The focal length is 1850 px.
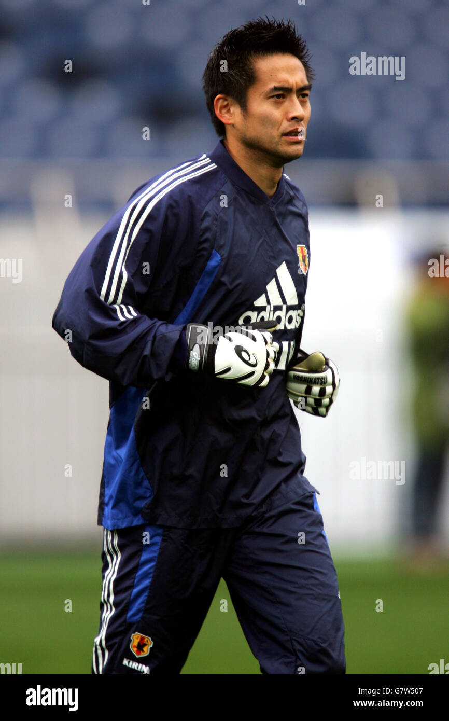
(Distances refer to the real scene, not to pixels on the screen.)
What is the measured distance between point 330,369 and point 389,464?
595cm

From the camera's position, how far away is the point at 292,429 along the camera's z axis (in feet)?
16.1

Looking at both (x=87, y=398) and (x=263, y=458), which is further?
(x=87, y=398)

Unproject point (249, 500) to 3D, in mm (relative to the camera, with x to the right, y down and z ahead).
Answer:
(61, 345, 4559)

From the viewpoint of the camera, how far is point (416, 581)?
10.0 metres

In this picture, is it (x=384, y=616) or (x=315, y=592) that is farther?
(x=384, y=616)

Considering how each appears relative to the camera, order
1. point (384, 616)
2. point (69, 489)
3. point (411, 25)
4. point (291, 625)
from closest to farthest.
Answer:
point (291, 625) < point (384, 616) < point (69, 489) < point (411, 25)

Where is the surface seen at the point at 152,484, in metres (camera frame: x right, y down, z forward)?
(-0.18, 0.30, 4.56)

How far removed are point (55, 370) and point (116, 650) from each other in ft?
22.1

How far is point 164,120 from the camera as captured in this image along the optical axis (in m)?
20.5

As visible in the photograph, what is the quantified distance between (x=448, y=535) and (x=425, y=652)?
3212 millimetres

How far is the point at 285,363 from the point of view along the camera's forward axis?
16.0 ft

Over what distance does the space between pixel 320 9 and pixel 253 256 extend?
59.3 feet

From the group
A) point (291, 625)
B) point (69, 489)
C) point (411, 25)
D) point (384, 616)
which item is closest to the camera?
point (291, 625)

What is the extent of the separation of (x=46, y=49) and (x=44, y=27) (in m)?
0.26

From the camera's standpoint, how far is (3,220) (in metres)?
13.6

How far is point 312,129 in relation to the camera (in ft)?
66.9

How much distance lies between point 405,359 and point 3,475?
248cm

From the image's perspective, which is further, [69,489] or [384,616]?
[69,489]

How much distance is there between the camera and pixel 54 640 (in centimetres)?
798

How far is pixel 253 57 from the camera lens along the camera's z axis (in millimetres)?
4840

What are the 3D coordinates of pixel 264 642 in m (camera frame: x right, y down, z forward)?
(0.10, 0.69, 4.50)

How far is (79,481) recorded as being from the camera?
430 inches
